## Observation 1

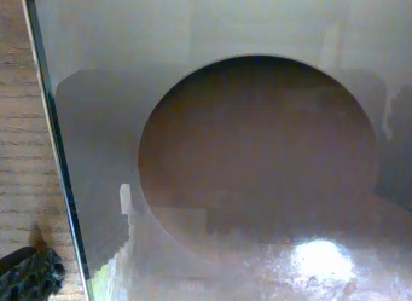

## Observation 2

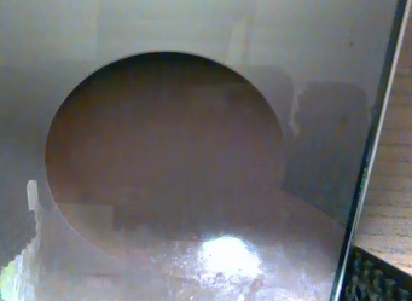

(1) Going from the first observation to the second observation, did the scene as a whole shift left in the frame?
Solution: yes
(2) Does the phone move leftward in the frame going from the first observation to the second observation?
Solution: yes
